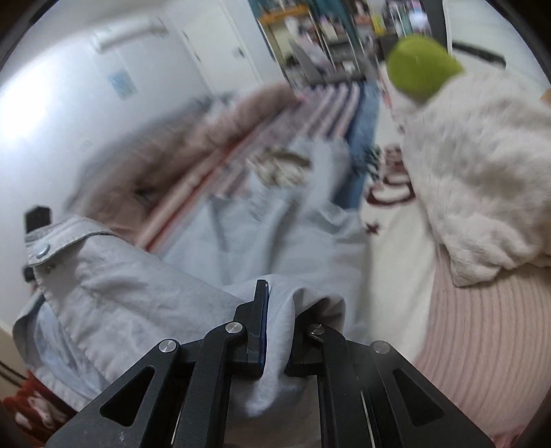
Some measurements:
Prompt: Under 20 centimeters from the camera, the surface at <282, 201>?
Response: No.

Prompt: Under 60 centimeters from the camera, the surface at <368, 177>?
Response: Yes.

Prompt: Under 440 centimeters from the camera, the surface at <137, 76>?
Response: Yes.

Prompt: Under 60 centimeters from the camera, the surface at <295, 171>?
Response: Yes.

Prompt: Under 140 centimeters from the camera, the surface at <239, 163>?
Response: Yes.

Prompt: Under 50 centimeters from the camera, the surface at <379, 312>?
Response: Yes.

